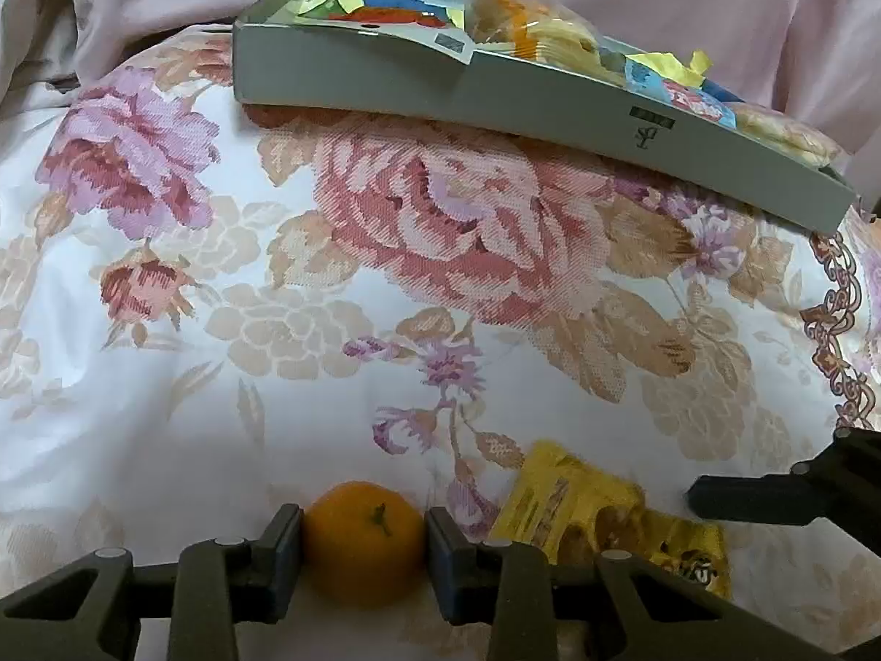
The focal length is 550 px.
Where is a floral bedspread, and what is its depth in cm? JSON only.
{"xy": [169, 313], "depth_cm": 20.9}
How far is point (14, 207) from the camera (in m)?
0.239
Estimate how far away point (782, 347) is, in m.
0.251
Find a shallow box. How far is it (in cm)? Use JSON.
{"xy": [283, 60], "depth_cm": 18.8}
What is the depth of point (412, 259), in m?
0.242
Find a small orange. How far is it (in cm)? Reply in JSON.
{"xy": [363, 541], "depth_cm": 13.2}
